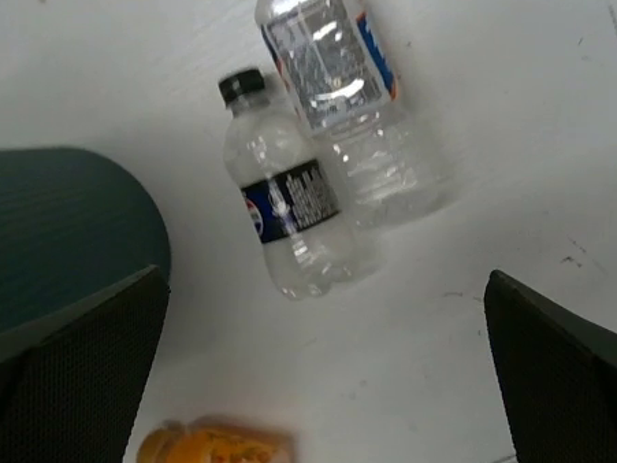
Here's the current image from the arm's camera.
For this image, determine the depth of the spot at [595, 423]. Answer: 8 centimeters
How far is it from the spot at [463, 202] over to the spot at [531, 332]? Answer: 28 centimeters
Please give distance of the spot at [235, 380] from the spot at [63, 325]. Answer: 36 centimeters
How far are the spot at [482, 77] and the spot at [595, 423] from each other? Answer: 31 centimeters
